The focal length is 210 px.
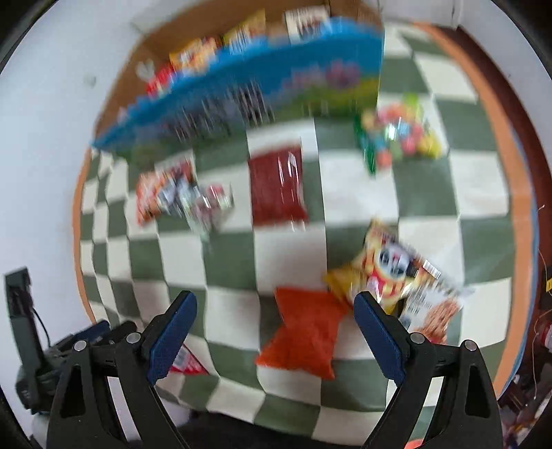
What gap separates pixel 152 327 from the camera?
2.88 inches

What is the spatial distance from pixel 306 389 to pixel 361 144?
29.3 centimetres

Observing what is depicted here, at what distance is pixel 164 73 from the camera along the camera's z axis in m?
0.225

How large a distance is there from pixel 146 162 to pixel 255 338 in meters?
0.294

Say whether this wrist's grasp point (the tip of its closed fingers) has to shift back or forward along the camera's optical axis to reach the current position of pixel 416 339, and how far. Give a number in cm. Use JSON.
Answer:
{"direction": "back", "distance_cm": 6.4}

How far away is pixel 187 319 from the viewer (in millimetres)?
93

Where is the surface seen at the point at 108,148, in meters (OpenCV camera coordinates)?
(-0.219, -0.112, 0.194)

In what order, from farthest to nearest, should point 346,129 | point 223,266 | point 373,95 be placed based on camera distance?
point 223,266, point 346,129, point 373,95

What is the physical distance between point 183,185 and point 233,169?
73 millimetres

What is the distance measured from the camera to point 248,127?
0.727 ft

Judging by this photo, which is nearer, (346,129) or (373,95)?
(373,95)

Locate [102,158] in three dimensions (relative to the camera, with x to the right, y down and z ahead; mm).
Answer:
(-413, -180, 355)

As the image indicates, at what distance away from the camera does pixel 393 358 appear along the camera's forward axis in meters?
0.062

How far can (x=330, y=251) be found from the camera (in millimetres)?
218

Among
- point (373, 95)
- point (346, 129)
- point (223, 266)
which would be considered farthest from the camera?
point (223, 266)

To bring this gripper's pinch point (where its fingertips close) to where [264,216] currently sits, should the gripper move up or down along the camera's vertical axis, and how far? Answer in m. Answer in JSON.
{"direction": "up", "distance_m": 0.056}

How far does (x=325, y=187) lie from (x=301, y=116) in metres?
0.084

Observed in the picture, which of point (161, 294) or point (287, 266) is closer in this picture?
point (287, 266)

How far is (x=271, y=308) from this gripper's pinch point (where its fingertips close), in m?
0.122

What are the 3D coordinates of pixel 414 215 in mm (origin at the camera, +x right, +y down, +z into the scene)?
(144, -20, 186)

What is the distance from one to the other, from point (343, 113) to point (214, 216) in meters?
0.196

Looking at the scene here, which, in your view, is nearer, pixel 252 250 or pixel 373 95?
pixel 373 95

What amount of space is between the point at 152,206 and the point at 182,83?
20.5cm

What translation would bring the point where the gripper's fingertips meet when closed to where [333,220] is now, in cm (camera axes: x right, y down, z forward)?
(5.8, -5.1, 8.5)

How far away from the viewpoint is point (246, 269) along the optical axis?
0.249m

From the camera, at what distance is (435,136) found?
0.561ft

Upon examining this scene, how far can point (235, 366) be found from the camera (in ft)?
0.806
